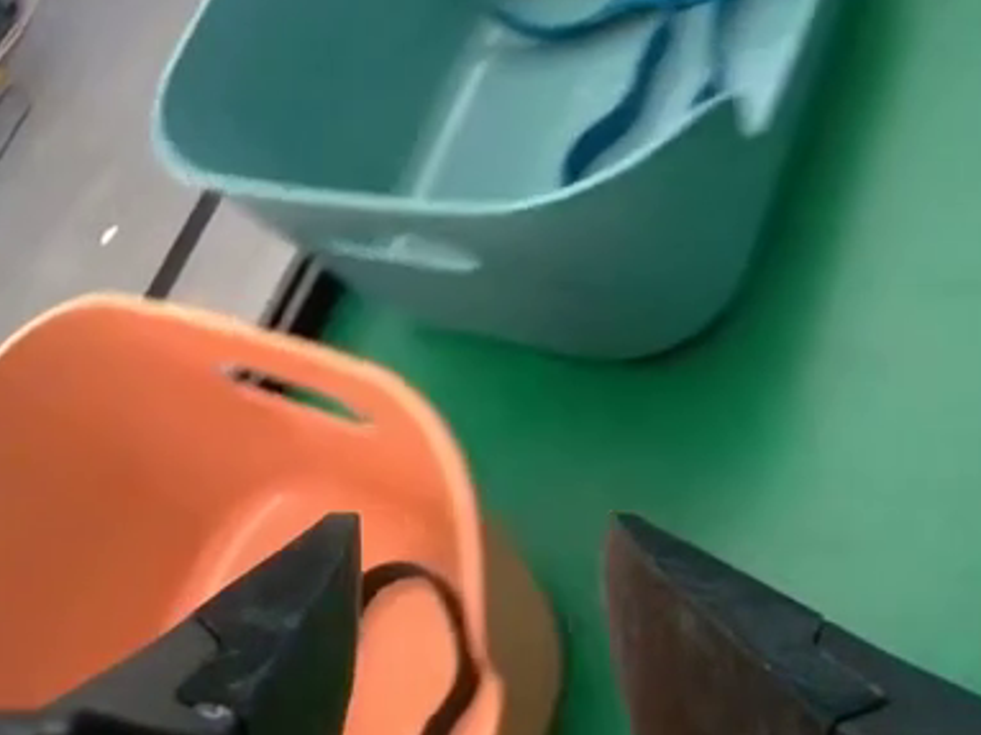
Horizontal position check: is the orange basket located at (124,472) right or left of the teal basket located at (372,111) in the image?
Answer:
Left
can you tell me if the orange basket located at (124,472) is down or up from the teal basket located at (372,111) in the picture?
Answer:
Down
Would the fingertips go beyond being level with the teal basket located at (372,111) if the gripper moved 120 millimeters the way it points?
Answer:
No
